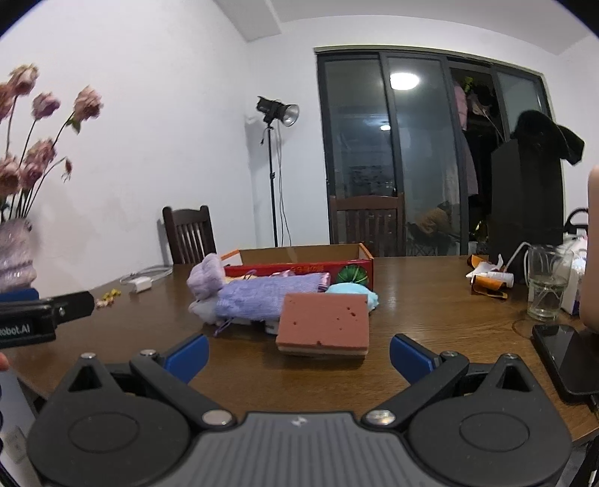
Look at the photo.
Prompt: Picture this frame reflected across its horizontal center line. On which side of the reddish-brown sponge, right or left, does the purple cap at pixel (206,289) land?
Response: Left.

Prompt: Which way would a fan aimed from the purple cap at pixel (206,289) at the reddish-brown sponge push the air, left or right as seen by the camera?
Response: Right.

